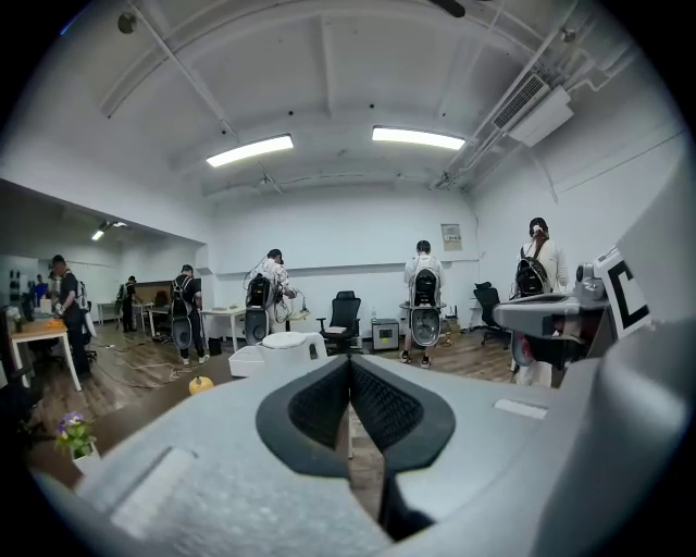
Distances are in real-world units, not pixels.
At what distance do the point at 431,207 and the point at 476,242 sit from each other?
123.1cm

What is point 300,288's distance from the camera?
115.58 inches

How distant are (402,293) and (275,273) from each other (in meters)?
2.164

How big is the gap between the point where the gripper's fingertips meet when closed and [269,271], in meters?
1.979

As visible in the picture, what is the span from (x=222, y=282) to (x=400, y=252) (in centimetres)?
360.3

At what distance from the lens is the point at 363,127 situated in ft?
5.965

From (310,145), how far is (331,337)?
9.342 ft

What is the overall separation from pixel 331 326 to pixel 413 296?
1.318m

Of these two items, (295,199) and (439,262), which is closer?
(439,262)

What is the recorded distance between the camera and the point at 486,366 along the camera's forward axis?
61.11 inches

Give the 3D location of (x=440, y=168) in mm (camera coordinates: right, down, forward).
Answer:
(1776, -2061, 2507)

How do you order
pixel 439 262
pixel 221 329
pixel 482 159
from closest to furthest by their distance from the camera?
pixel 439 262, pixel 482 159, pixel 221 329

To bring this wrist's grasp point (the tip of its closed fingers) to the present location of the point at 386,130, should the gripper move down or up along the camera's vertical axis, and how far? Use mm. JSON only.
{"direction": "up", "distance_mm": 1652}

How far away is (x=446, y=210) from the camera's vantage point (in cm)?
287.2

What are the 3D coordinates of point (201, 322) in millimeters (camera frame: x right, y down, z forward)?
(-2754, 862, 2470)

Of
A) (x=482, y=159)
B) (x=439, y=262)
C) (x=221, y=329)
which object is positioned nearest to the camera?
(x=439, y=262)

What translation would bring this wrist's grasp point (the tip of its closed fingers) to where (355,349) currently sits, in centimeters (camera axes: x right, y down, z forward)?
(12.9, 111.9, 241.4)

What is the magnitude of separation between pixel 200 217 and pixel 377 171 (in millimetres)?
3493

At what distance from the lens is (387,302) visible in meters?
2.904

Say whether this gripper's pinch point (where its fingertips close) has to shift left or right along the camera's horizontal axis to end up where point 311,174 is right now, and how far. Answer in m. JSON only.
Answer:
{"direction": "left", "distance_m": 0.623}

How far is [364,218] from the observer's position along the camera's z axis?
287.4 cm

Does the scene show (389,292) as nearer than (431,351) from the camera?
No

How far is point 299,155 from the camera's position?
223.3 cm

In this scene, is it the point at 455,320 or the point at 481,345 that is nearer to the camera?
the point at 481,345

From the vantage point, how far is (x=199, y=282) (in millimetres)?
2835

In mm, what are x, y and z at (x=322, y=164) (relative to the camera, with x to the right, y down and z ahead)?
(-418, -1956, 2511)

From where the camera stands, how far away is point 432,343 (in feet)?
5.205
